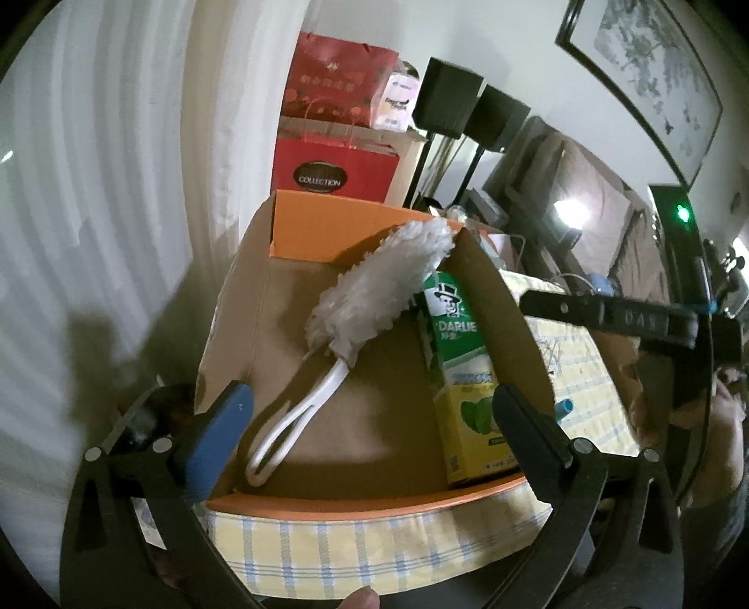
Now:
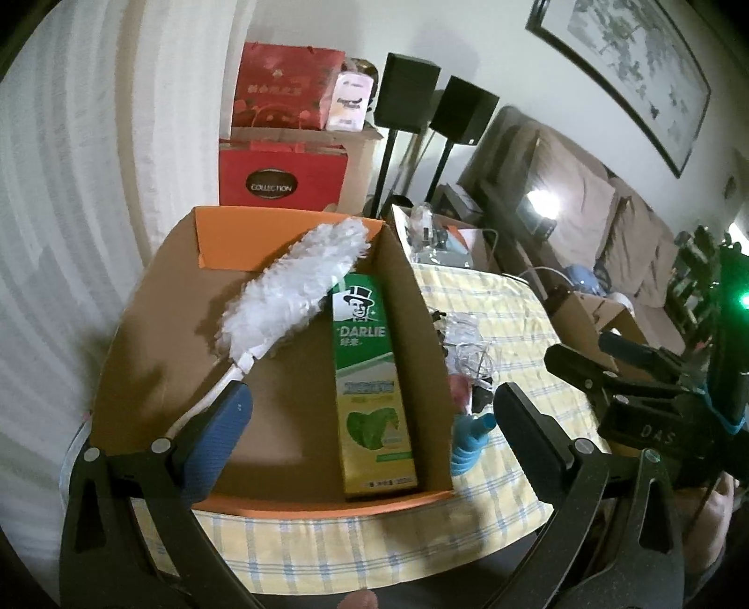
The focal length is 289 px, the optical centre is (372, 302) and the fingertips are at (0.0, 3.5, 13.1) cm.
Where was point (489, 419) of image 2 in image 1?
[568, 403]
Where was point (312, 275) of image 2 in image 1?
[408, 270]
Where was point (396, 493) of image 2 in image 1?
[503, 473]
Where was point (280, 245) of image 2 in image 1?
[362, 238]
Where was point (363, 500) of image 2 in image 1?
[471, 484]
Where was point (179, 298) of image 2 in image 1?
[258, 287]
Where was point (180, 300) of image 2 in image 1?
[258, 289]
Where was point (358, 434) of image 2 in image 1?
[471, 421]
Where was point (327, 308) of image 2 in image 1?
[419, 304]
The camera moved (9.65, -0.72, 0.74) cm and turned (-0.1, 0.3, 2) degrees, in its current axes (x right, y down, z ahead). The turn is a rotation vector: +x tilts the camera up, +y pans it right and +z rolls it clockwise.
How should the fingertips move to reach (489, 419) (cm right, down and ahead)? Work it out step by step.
Match in image 1: (568, 403)
Lens distortion: too large to triangulate
Depth ~ 22.1 cm
Right of the camera ~ 10.2 cm
Down from the camera ~ 10.1 cm
Offset = (right, down, depth) - fingertips = (10.2, 10.1, 22.1) - (0.0, 3.5, 13.1) = (10.2, 6.6, 9.0) cm
Between the fingers? no
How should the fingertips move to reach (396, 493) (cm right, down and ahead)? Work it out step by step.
Match in image 1: (503, 473)
Lens distortion: too large to triangulate
Depth ~ 18.8 cm
Right of the camera ~ 1.9 cm
Down from the camera ~ 14.7 cm
Offset = (right, down, depth) - fingertips = (1.9, 14.7, 18.8) - (0.0, 3.5, 13.1) = (1.9, 11.2, 5.7) cm
Between the fingers? no
